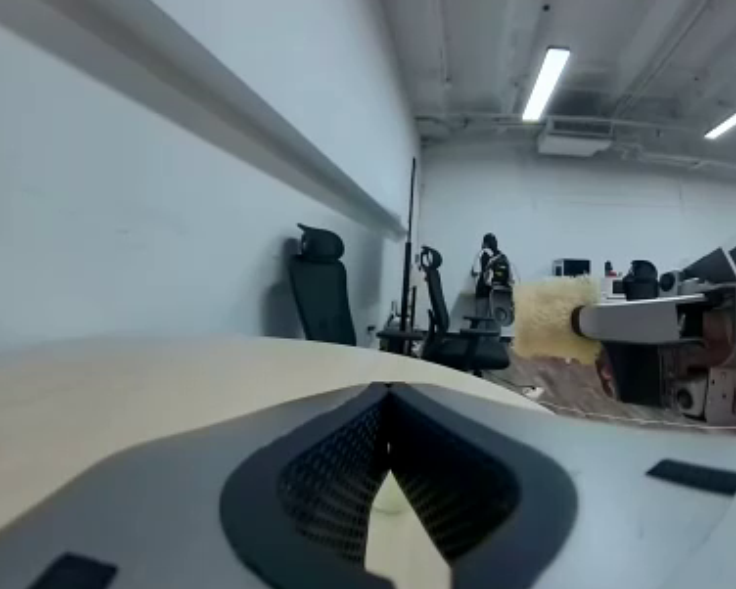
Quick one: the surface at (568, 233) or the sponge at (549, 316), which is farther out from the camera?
The surface at (568, 233).
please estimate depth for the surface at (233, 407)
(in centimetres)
44.2 centimetres.
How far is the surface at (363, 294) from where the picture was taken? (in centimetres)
254.4 centimetres.
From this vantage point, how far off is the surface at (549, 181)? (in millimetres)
3579 millimetres.
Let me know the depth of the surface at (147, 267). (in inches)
27.8 inches.
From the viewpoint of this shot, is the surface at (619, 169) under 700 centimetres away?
Yes.
